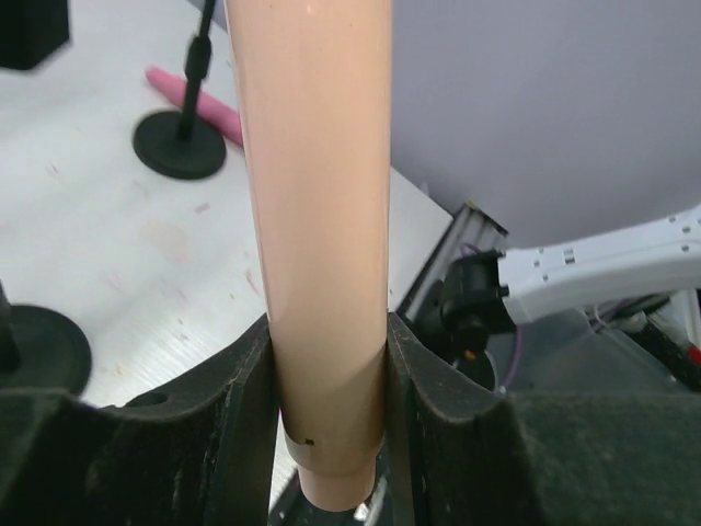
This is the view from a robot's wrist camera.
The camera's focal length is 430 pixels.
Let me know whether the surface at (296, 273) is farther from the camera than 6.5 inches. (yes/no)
No

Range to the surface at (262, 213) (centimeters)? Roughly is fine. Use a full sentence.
Along the camera's viewing axis, the surface at (262, 213) is 9 centimeters out.

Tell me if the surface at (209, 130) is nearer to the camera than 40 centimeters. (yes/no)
No

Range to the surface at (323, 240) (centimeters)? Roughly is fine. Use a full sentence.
The z-distance from the camera to the surface at (323, 240) is 9 centimeters.

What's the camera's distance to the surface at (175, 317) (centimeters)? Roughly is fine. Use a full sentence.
In this image, the depth of the surface at (175, 317) is roughly 42 centimeters.

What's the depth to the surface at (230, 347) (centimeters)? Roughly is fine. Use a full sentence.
Looking through the camera, the surface at (230, 347) is about 11 centimeters away.

